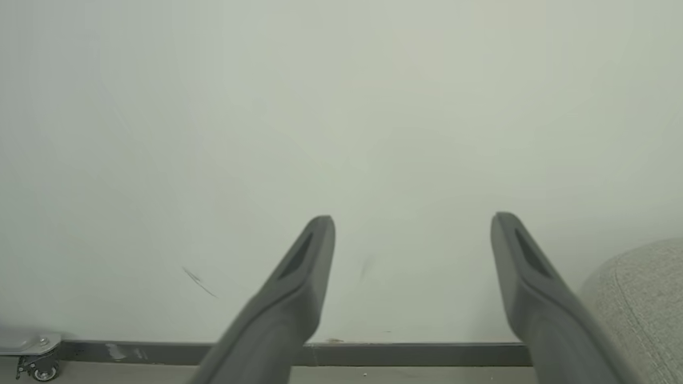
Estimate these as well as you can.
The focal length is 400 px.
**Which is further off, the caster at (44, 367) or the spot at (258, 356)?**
caster at (44, 367)

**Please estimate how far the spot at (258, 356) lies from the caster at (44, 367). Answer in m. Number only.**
0.894

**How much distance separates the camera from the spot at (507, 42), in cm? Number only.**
42.8

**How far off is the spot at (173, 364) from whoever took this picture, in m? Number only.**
0.734

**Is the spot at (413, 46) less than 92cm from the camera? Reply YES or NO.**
YES

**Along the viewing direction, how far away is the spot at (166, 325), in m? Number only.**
0.713

